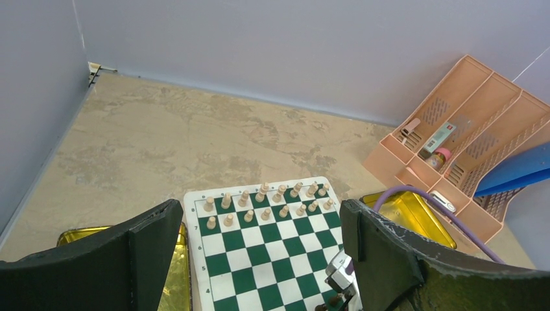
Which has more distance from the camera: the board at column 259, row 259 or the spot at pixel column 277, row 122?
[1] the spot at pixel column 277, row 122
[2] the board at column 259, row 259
[1]
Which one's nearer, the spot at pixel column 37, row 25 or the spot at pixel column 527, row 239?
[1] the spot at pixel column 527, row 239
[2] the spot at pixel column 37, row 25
[2]
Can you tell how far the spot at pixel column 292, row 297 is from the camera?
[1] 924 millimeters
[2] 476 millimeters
[2]
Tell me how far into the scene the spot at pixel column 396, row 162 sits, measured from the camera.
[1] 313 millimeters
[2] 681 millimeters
[2]
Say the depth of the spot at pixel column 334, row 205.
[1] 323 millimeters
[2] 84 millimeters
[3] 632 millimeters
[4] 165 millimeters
[3]
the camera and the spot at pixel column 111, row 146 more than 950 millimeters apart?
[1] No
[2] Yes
[1]
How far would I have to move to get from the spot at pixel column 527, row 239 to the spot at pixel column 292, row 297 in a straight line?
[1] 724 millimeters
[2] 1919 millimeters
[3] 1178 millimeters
[1]
